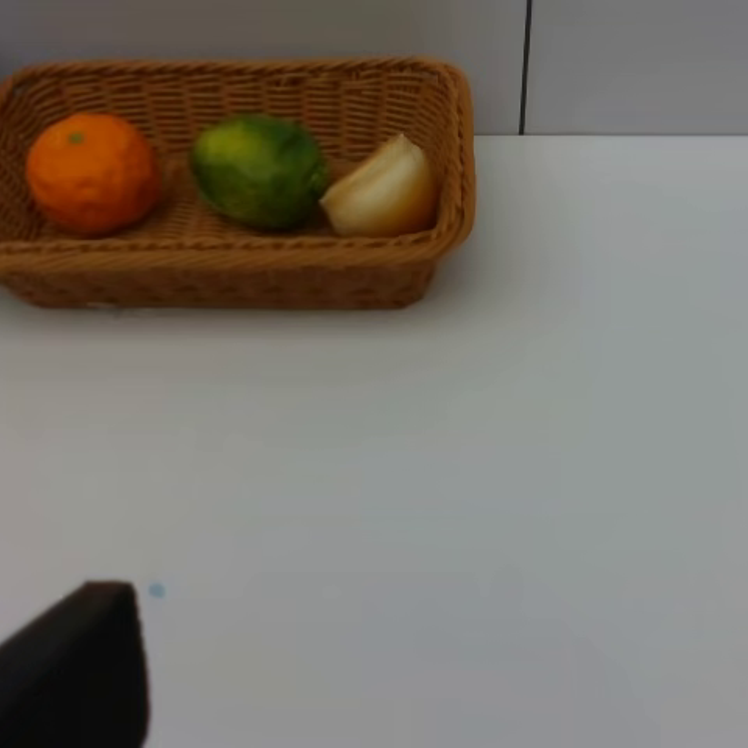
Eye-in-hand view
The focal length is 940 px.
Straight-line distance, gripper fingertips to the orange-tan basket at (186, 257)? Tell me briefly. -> About 15.8 inches from the orange-tan basket at (186, 257).
